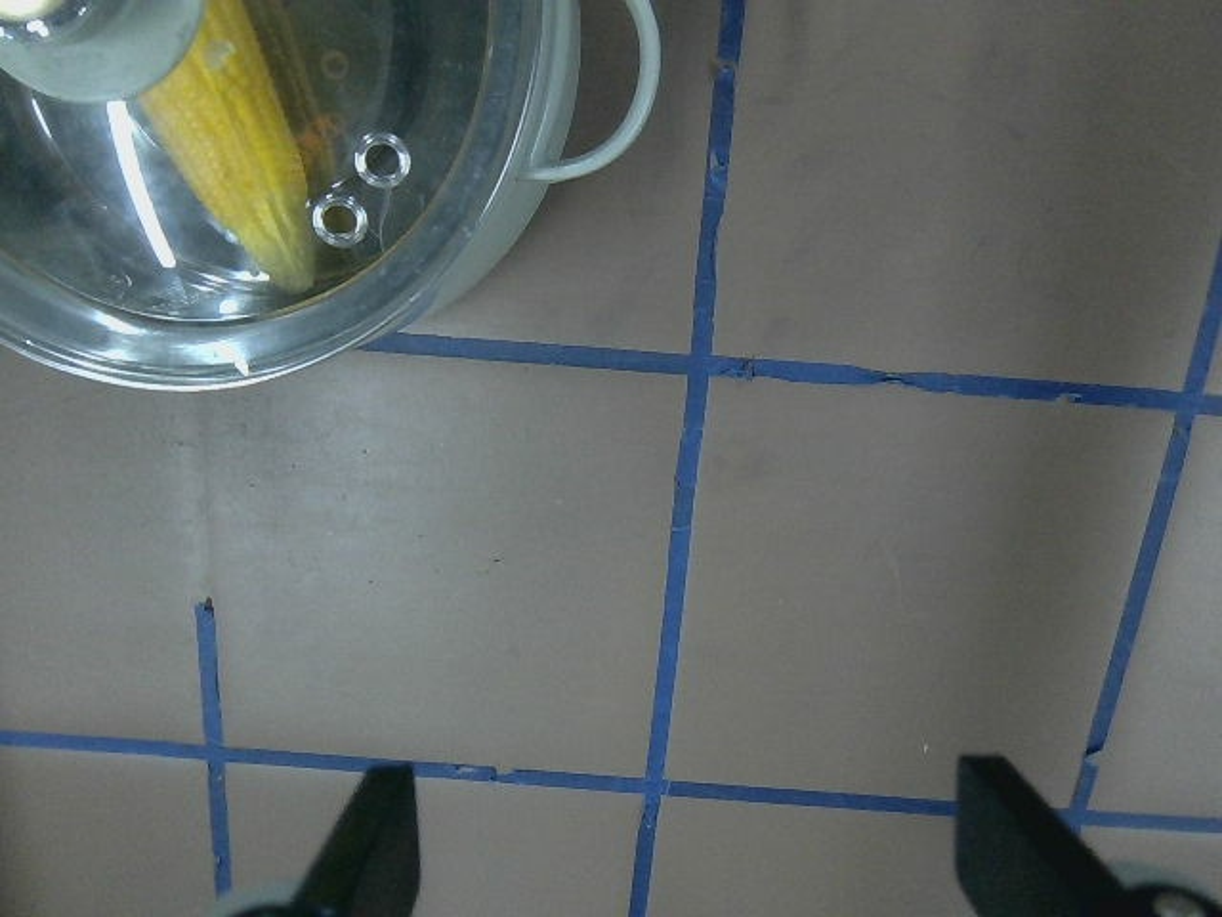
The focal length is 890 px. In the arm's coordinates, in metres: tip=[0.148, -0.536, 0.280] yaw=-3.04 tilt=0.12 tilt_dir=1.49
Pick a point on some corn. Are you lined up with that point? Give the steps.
Corn: pixel (237, 144)
Where the gripper would land: (651, 444)
Gap right in the picture ≈ -0.146 m
Gap up in the picture ≈ 0.135 m
Picture right, in the arm's axes = (cos(yaw), sin(yaw)) = (cos(-3.04), sin(-3.04)) = (-0.995, -0.101)
Picture up, in the arm's axes = (-sin(yaw), cos(yaw)) = (0.101, -0.995)
Move = gap right × picture right + gap up × picture up = -0.146 × (-0.995, -0.101) + 0.135 × (0.101, -0.995) = (0.159, -0.120) m
Goal = tip + move = (0.148, -0.536) + (0.159, -0.120) = (0.307, -0.656) m
Distance to move = √(0.159² + (-0.120)²) = 0.199 m
Lined up (within 0.02 m)? 0.199 ≥ 0.02, so no
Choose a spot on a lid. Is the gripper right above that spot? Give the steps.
Lid: pixel (113, 287)
Where the gripper would land: (651, 444)
Gap right in the picture ≈ -0.186 m
Gap up in the picture ≈ 0.085 m
Picture right, in the arm's axes = (cos(yaw), sin(yaw)) = (cos(-3.04), sin(-3.04)) = (-0.995, -0.101)
Picture up, in the arm's axes = (-sin(yaw), cos(yaw)) = (0.101, -0.995)
Move = gap right × picture right + gap up × picture up = -0.186 × (-0.995, -0.101) + 0.085 × (0.101, -0.995) = (0.194, -0.066) m
Goal = tip + move = (0.148, -0.536) + (0.194, -0.066) = (0.342, -0.602) m
Distance to move = √(0.194² + (-0.066)²) = 0.205 m
Lined up (within 0.02 m)? 0.205 ≥ 0.02, so no
